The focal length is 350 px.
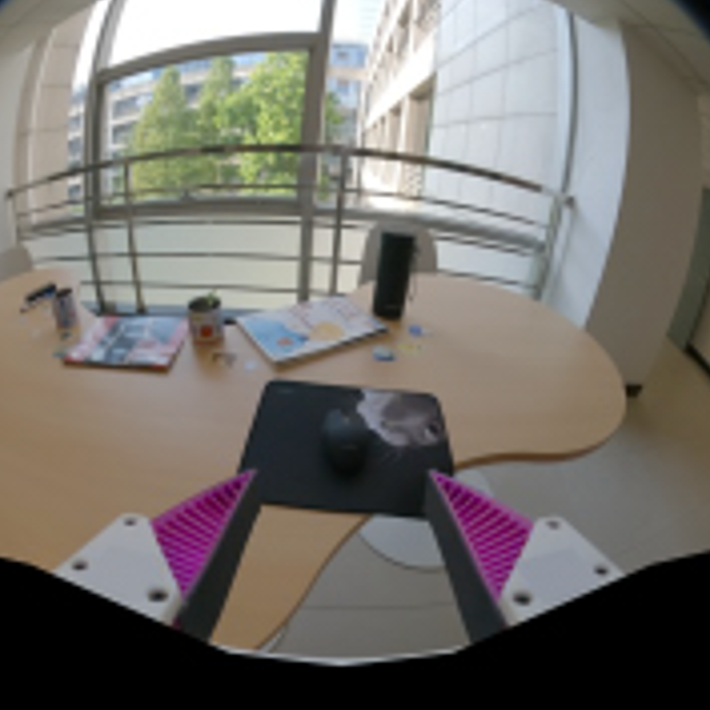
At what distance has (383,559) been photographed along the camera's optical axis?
1.059 meters

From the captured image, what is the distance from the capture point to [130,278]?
1955 mm

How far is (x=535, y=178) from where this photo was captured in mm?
2021

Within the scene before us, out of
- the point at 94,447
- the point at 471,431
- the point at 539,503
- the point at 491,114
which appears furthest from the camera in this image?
the point at 491,114

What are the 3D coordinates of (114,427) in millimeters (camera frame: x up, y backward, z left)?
(-116, -448, 376)

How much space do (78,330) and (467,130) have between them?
9.651 ft

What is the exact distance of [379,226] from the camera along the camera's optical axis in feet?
4.860

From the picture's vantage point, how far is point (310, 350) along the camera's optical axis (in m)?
0.671

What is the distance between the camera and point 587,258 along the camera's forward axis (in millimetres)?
1602

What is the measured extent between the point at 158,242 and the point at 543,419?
7.099 feet

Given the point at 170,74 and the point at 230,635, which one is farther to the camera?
the point at 170,74

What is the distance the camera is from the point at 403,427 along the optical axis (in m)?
0.536

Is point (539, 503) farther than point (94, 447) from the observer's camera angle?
Yes

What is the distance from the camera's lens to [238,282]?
6.645 ft

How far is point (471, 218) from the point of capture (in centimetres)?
195.7

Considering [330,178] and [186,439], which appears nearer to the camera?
[186,439]

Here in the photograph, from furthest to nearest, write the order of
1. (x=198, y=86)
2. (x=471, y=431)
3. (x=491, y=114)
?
(x=491, y=114), (x=198, y=86), (x=471, y=431)

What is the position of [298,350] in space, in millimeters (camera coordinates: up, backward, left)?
(8, -666, 107)

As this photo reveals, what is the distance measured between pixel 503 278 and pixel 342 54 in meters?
1.737

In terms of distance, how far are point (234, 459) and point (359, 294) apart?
61.1 centimetres

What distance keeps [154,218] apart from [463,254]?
1.925 meters

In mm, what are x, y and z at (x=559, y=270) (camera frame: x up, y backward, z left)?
(522, -1897, -1296)

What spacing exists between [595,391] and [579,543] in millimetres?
767
